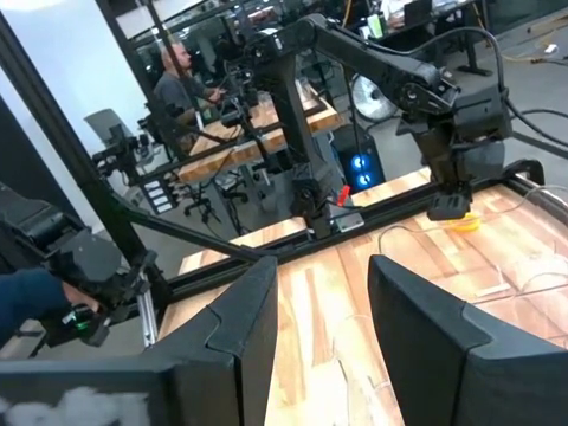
The z-distance from the camera to the surface at (414,365) is 0.079 m.
Measured from the camera, the surface at (258,339) is 0.073 m away.
The camera sees the surface at (200,140) at a depth of 2.079 m.
From the lens, the surface at (543,117) is about 2.831 m away.
Relative to the camera, the surface at (337,252) sits at a depth of 0.757 m.
The distance between the lens and the surface at (411,168) is 2.780 m.
The distance between the lens and the surface at (282,44) is 0.593 m.
